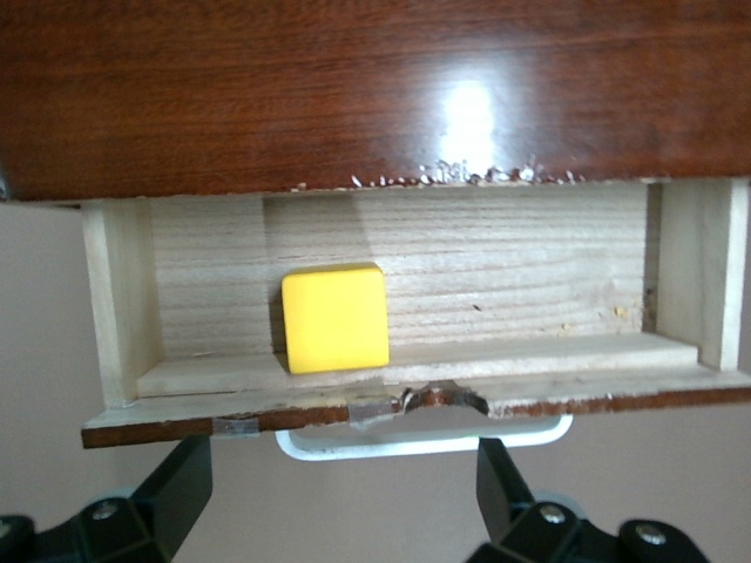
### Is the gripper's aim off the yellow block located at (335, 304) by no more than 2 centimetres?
No.

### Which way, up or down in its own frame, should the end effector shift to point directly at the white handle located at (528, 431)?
Down.

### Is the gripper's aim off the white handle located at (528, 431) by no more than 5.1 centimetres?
No.

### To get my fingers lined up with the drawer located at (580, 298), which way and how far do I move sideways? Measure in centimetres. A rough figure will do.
Right 14 centimetres.

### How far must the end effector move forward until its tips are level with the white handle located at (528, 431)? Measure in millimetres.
105 millimetres.

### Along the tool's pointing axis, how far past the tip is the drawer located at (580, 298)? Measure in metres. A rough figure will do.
0.13 metres.

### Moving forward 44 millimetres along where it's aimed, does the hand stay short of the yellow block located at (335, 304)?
Yes.

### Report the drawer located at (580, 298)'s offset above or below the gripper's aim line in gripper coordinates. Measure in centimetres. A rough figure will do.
Up 4 centimetres.

